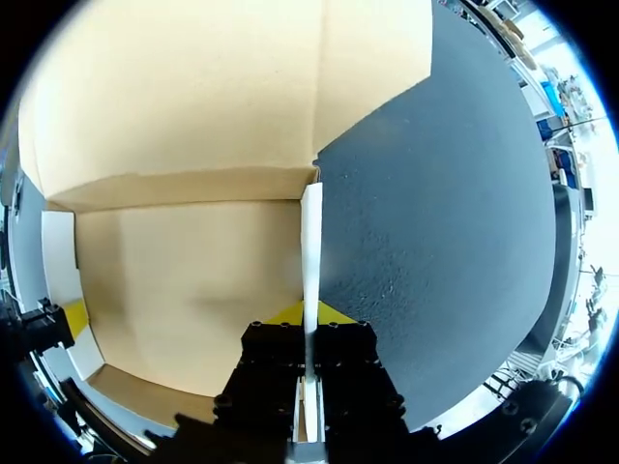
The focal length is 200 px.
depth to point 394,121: 11.3 cm
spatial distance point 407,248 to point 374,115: 8.7 cm
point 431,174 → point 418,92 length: 7.1 cm
